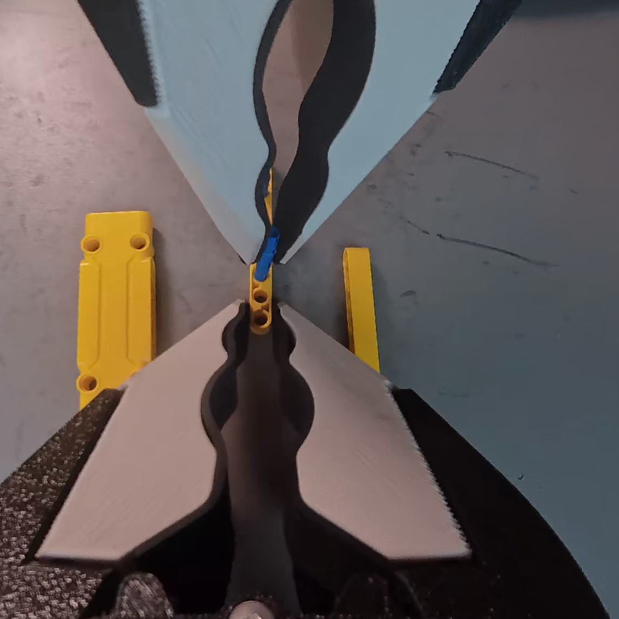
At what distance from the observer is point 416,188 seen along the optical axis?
0.181m

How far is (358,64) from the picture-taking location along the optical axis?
0.094 meters

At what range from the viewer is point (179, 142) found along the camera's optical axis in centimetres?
9.1

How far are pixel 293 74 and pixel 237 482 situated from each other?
16.2 cm

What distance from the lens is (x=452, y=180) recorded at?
0.184 metres

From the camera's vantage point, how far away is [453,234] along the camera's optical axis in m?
0.176

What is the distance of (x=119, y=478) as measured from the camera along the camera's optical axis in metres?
0.070

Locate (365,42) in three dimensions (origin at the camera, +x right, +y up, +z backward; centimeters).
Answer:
(1.0, 5.0, -9.0)

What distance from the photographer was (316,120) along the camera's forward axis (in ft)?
0.348

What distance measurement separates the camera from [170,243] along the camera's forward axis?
0.158 meters

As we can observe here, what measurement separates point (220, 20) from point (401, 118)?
0.045 metres

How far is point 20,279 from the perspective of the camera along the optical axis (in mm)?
145

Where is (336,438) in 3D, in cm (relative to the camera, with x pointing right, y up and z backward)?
(0.5, -2.5, -8.3)

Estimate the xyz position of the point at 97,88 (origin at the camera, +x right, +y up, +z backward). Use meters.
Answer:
(-0.086, 0.086, -0.174)
